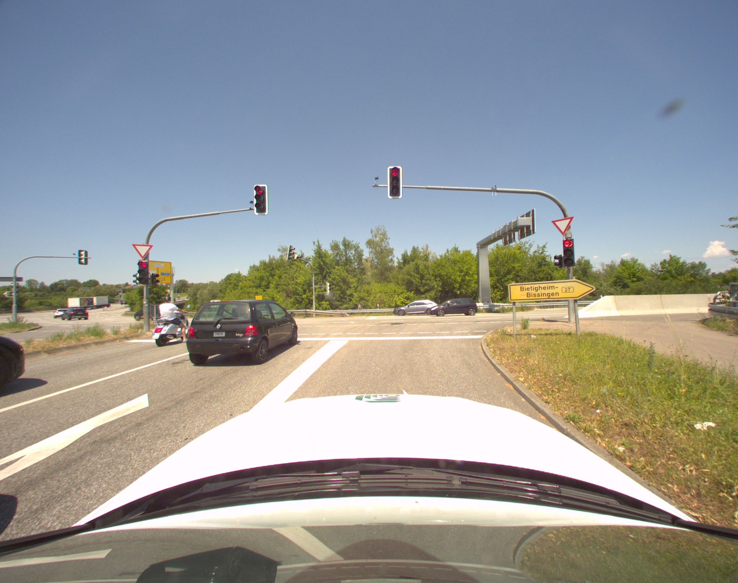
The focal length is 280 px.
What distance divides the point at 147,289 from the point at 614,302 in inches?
2570

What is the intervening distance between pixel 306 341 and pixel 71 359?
19.1 feet

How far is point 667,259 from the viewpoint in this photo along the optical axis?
7893 cm

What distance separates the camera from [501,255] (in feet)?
120

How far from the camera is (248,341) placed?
565cm

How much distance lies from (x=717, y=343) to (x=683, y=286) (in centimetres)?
9512

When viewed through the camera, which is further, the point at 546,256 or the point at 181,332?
the point at 546,256

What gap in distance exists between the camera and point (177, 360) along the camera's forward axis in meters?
6.58

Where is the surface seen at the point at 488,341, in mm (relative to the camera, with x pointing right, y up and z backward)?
(2990, -1344, -7234)

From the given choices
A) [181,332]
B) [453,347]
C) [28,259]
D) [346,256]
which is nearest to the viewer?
[453,347]

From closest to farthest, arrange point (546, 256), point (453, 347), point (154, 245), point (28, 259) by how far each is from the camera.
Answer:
point (453, 347), point (154, 245), point (28, 259), point (546, 256)

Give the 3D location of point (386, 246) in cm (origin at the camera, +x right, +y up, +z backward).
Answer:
(201, 718, -4590)

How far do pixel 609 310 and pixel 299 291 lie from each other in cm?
3252

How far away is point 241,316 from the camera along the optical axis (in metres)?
6.10

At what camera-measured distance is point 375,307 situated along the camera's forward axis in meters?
34.6

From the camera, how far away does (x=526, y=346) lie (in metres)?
6.29

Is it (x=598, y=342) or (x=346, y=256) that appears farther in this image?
(x=346, y=256)

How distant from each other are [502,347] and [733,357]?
3.76 metres

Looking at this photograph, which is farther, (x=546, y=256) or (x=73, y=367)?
(x=546, y=256)

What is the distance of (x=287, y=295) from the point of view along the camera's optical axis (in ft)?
140

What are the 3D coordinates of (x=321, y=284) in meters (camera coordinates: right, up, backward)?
(-7.08, 0.69, -36.91)

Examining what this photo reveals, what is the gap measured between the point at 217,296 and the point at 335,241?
1805 inches

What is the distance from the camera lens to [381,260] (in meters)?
43.4
